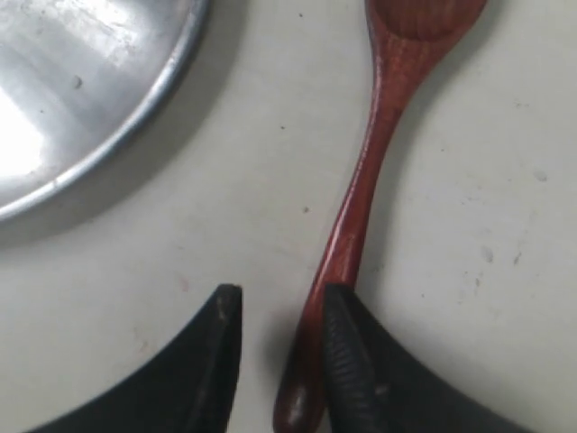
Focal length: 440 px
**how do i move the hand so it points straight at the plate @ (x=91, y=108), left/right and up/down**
6.0 centimetres to the left and 4.9 centimetres up

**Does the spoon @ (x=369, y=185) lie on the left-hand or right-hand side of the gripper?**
Right

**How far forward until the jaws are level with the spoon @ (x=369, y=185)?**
1.6 centimetres

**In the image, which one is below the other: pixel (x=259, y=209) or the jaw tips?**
The jaw tips

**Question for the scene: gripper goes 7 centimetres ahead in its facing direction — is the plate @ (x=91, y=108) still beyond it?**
No

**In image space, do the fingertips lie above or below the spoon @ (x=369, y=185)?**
Below

